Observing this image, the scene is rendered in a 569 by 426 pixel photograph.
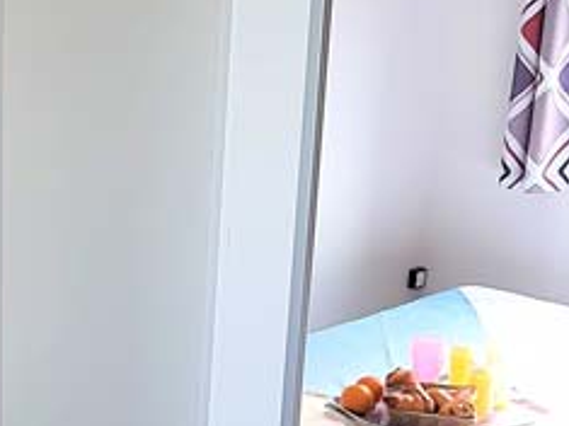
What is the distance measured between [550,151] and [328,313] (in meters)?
0.97

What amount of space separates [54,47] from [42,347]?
422mm

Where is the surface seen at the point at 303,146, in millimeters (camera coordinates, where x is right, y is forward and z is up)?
(21, 1491, 97)

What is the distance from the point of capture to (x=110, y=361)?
4.83ft

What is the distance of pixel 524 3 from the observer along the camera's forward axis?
387 centimetres

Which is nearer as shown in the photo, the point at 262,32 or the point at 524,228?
the point at 262,32

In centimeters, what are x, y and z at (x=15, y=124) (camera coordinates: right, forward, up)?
(-35, 126, 12)

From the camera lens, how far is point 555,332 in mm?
2887

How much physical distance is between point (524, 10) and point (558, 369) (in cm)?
165

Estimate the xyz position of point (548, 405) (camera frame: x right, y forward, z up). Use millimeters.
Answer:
(571, 2421, -436)

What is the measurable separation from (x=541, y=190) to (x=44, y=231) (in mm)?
2906

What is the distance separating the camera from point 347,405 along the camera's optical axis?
224 centimetres

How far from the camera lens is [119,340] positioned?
4.84 ft

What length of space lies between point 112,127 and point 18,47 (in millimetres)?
205

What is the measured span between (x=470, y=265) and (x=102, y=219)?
9.65ft

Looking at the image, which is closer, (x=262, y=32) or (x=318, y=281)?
(x=262, y=32)

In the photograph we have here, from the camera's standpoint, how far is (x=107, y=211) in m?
1.41

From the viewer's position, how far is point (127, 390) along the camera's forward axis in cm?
151

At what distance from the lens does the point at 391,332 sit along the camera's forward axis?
9.16 feet

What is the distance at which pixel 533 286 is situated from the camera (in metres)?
4.05

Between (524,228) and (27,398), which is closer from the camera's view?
(27,398)
